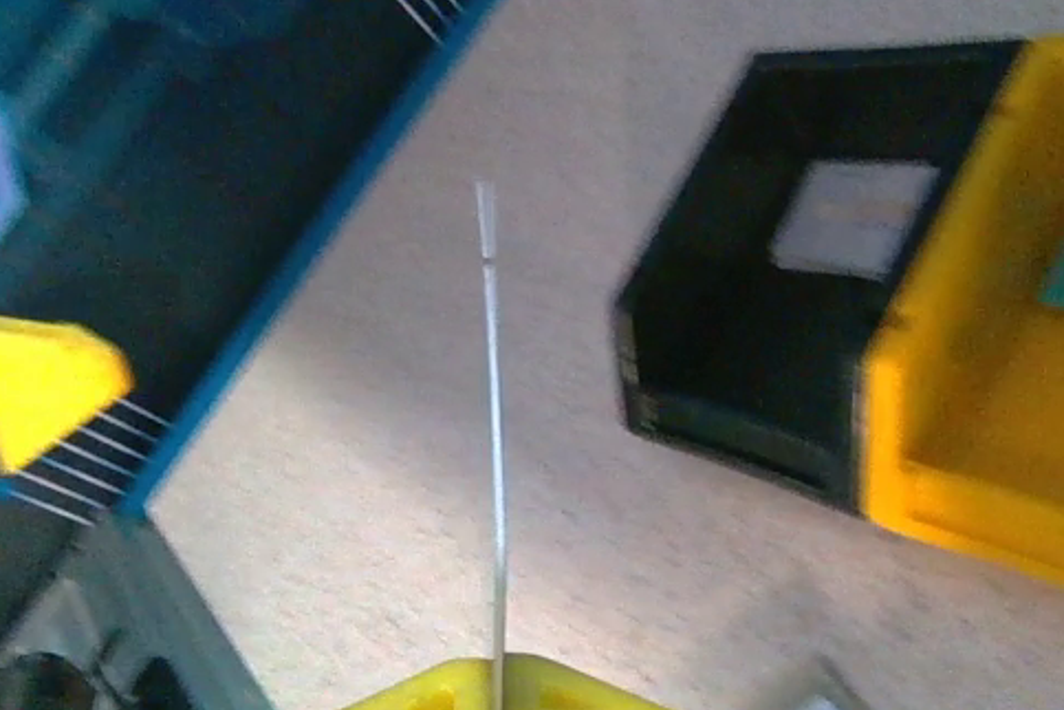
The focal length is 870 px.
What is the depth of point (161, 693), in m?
0.57
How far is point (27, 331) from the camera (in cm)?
29.6
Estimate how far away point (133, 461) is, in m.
0.77
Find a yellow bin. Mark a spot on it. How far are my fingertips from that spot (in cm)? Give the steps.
Where the fingertips would meet: at (498, 702), depth ≈ 9.3 cm
Yellow bin: at (1027, 422), depth ≈ 31.8 cm
Forward = object depth − fingertip depth = 31.8 − 9.3 = 22.5 cm
Right of the fingertips ≈ 20.0 cm
Down from the fingertips ≈ -1.9 cm
Distance = √(forward² + right² + down²) = √(22.5² + 20.0² + (-1.9)²) = 30.2 cm
